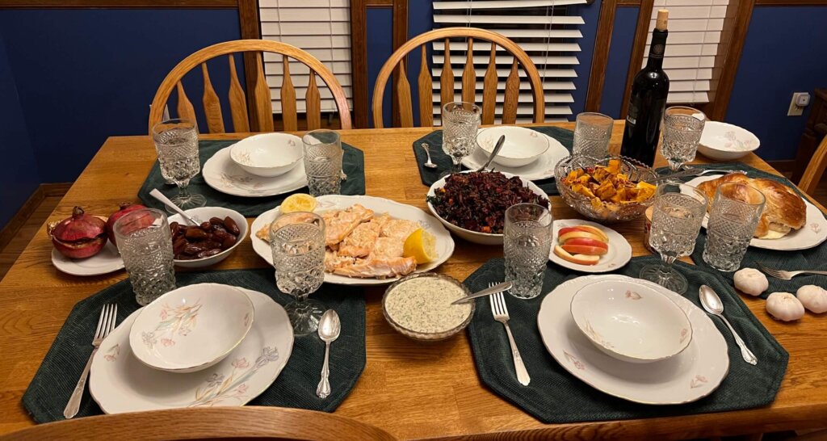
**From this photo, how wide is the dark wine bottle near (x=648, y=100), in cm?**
Somewhere near 6.7 cm.

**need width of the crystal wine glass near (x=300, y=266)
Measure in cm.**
6.7 cm or so.

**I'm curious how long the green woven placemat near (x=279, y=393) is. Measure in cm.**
Roughly 43.3 cm.

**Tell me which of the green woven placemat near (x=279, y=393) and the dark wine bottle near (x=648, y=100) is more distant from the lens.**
The dark wine bottle is further.

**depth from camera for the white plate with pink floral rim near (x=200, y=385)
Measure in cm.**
The white plate with pink floral rim near (x=200, y=385) sits about 112.2 cm away.

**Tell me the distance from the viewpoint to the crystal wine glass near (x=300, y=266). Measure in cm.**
Estimated at 120.3 cm.

